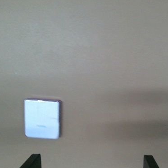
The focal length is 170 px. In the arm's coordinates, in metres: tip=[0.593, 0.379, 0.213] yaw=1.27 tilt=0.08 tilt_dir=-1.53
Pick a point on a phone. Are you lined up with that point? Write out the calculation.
Phone: at (41, 118)
Spot straight below the gripper: (107, 109)
Gap right in the picture ~ -0.140 m
Gap up in the picture ~ -0.017 m
Picture right, in the arm's axes = (cos(yaw), sin(yaw)) = (cos(1.27), sin(1.27)) = (0.296, 0.955)
Picture up, in the arm's axes = (-sin(yaw), cos(yaw)) = (-0.955, 0.296)
Move = gap right * picture right + gap up * picture up = -0.140 * (0.296, 0.955) + (-0.017) * (-0.955, 0.296) = (-0.025, -0.139) m
New position = tip + move = (0.593, 0.379) + (-0.025, -0.139) = (0.568, 0.240) m
Length of the move = sqrt((-0.025)**2 + (-0.139)**2) = 0.141 m
Lined up (within 0.02 m)? 0.141 >= 0.02, so no
